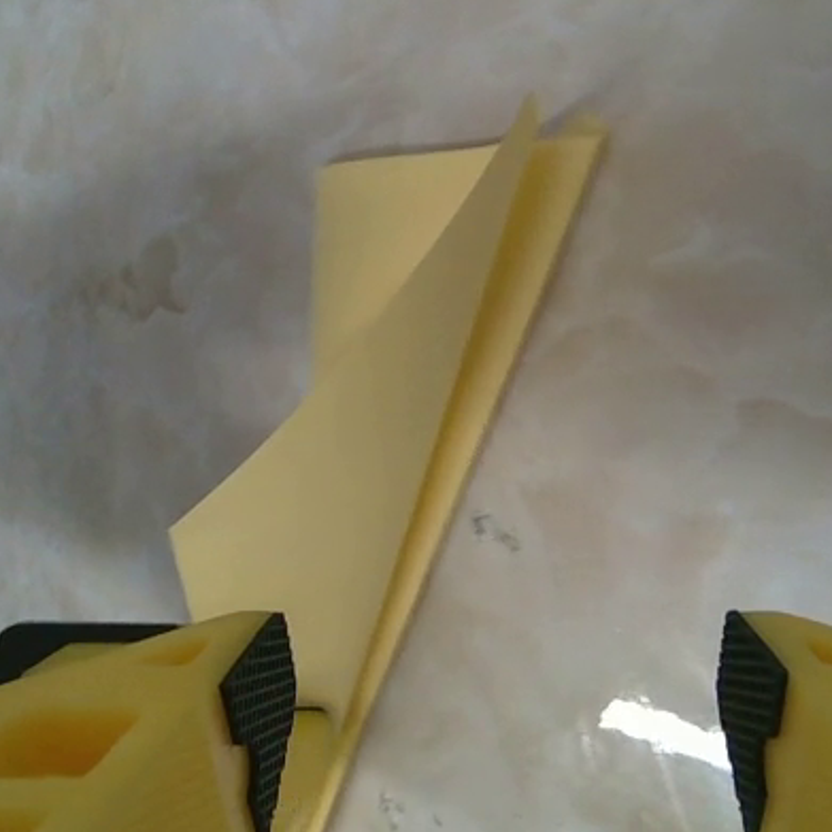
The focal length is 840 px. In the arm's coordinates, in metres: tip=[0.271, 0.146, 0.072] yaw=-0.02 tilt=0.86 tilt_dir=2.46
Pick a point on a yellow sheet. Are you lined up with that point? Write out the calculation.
Yellow sheet: at (439, 243)
Going straight down, the gripper lands at: (756, 558)
Offset right in the picture ≈ -0.064 m
Offset up in the picture ≈ 0.058 m
Picture right, in the arm's axes = (cos(yaw), sin(yaw)) = (cos(-0.02), sin(-0.02)) = (1.000, -0.020)
Picture up, in the arm's axes = (-sin(yaw), cos(yaw)) = (0.020, 1.000)
Move = offset right × picture right + offset up × picture up = -0.064 × (1.000, -0.020) + 0.058 × (0.020, 1.000) = (-0.063, 0.059) m
New position = tip + move = (0.271, 0.146) + (-0.063, 0.059) = (0.208, 0.205) m
Length of the move = √((-0.063)² + 0.059²) = 0.086 m
Lined up (within 0.02 m)? 0.086 ≥ 0.02, so no
